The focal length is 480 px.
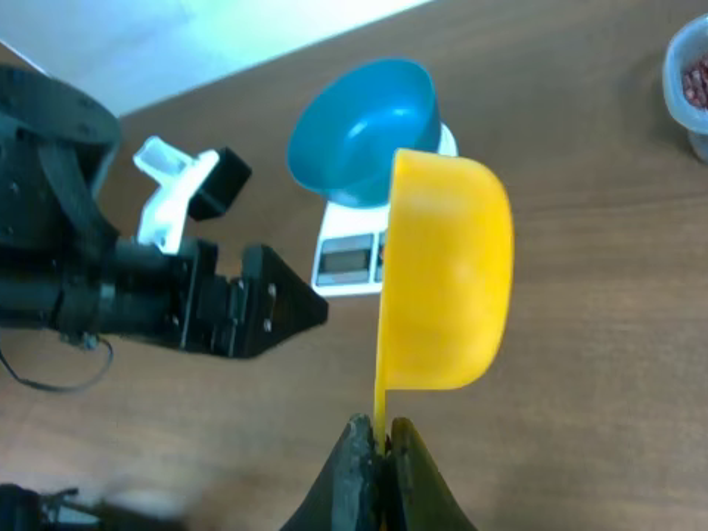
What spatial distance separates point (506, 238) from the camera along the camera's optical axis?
102 millimetres

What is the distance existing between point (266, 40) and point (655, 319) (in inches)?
29.96

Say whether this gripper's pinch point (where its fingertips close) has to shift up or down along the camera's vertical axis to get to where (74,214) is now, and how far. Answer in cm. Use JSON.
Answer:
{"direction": "up", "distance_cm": 5.8}

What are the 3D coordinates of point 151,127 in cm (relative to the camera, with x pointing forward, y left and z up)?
(99.9, 41.0, 28.0)

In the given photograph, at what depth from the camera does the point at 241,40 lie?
0.855 metres

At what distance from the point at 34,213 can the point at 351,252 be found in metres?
0.329

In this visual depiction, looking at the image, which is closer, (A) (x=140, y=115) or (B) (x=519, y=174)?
(B) (x=519, y=174)

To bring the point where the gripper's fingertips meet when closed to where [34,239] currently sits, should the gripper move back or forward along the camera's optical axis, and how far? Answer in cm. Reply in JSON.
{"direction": "forward", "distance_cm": 12.5}

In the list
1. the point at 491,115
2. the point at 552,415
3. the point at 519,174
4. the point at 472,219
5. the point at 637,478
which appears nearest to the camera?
the point at 472,219

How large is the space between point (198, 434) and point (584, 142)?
504mm

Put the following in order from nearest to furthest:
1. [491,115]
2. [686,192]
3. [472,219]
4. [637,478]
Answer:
[472,219] → [637,478] → [686,192] → [491,115]

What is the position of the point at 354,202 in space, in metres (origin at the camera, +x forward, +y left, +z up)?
(0.475, -0.002, 0.062)

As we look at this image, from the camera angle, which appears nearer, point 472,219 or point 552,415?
point 472,219

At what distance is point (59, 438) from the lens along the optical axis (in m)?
0.656

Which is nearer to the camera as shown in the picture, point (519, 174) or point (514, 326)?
point (514, 326)

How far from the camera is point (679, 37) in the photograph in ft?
1.182

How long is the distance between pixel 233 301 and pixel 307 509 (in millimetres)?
229

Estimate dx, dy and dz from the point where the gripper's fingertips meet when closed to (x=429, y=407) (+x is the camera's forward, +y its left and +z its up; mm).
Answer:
(312, -59, -87)

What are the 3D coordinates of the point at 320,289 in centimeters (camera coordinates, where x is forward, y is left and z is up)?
(51.8, 3.4, -2.6)

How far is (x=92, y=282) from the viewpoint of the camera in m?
0.252

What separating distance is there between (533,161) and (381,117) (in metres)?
0.180

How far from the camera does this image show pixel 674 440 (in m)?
0.306

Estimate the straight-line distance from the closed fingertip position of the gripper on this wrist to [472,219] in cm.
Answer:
4.9

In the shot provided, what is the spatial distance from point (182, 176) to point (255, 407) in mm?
282

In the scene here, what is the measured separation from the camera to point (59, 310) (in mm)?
247

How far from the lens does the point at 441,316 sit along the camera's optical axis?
0.323 feet

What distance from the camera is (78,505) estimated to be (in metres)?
0.568
